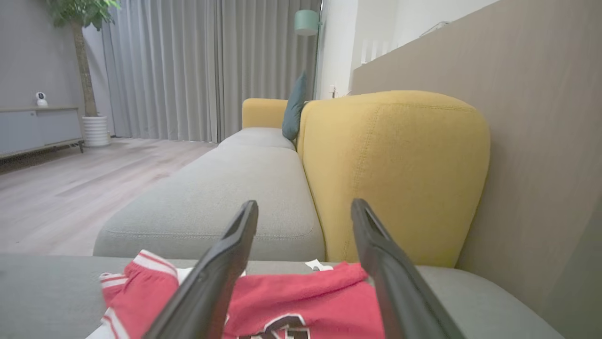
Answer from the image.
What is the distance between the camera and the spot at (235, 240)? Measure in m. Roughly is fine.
0.09 metres.
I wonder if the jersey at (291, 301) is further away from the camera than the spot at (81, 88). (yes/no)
No.
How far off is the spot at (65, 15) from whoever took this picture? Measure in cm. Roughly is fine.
230 centimetres.
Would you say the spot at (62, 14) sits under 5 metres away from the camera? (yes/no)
Yes.
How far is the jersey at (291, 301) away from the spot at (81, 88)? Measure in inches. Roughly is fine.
154 inches.
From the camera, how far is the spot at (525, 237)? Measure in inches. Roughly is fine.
17 inches.
